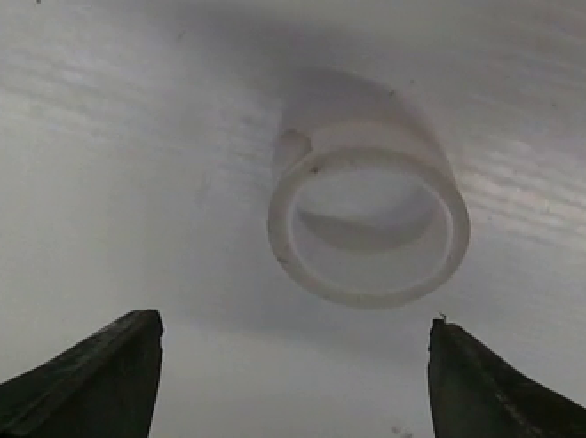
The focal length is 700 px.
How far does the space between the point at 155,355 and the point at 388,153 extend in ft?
0.242

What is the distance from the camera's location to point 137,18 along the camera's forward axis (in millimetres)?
170

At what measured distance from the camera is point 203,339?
0.221 metres

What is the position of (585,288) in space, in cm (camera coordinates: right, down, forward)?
(8.9, 2.1, 20.8)

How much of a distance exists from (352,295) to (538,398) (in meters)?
0.097

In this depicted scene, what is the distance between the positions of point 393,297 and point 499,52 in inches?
2.73

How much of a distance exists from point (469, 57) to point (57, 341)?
0.151 m

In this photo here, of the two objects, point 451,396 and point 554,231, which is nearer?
point 451,396

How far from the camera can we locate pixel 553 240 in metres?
0.199

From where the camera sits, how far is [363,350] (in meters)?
0.222

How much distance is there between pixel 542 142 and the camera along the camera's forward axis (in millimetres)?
184

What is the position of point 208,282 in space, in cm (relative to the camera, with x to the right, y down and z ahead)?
(-2.5, 1.9, 20.9)

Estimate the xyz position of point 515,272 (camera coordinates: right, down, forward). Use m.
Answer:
(0.067, 0.016, 0.205)

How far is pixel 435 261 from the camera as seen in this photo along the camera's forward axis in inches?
7.39

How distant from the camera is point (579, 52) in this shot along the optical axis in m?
0.171

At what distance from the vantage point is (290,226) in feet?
0.598

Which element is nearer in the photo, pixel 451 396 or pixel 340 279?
pixel 451 396

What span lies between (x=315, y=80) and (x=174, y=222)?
57 mm

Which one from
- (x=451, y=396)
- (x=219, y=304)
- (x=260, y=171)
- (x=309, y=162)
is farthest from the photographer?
(x=219, y=304)

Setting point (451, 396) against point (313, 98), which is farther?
point (313, 98)

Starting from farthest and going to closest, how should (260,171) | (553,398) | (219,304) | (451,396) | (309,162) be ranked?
(219,304)
(260,171)
(309,162)
(451,396)
(553,398)

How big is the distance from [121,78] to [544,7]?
104mm

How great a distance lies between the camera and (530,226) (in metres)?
0.197
